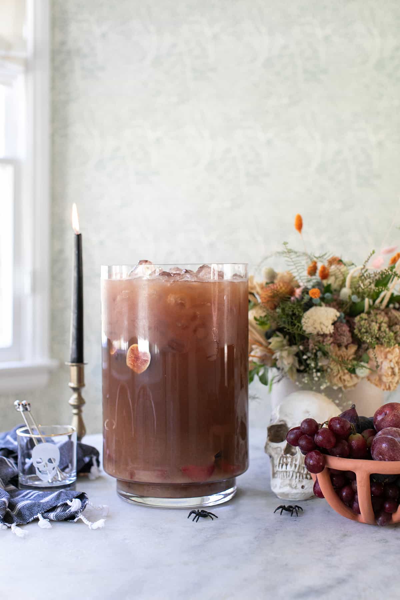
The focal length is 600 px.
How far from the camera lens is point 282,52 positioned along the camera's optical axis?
2285 millimetres

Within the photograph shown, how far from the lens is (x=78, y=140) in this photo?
232 centimetres

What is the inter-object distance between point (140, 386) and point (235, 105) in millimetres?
1743

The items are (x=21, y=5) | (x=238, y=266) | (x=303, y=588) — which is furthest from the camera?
(x=21, y=5)

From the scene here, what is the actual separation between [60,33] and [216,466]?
202 cm

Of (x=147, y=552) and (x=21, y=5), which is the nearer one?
(x=147, y=552)

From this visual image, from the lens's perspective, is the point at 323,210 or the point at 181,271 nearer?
the point at 181,271

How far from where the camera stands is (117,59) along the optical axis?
232 cm

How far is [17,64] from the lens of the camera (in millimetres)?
2229

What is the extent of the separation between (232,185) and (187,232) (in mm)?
255

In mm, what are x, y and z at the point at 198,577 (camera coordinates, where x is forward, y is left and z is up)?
(604, 1, -278)

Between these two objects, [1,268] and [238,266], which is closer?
[238,266]

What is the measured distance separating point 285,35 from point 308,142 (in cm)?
41

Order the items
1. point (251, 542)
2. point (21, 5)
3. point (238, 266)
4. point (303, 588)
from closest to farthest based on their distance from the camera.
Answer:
point (303, 588)
point (251, 542)
point (238, 266)
point (21, 5)

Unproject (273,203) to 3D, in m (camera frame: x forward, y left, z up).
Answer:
(2.32, -0.28, 0.37)

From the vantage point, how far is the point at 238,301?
0.86 metres

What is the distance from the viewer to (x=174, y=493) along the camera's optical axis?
0.82m

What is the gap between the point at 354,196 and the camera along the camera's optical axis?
90.7 inches

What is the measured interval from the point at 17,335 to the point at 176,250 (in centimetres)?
69

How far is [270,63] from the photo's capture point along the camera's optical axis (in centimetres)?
229

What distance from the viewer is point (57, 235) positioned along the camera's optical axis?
2.34m

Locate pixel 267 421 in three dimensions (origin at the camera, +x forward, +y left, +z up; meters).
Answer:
(2.35, -0.26, -0.47)

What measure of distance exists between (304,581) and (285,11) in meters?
2.18
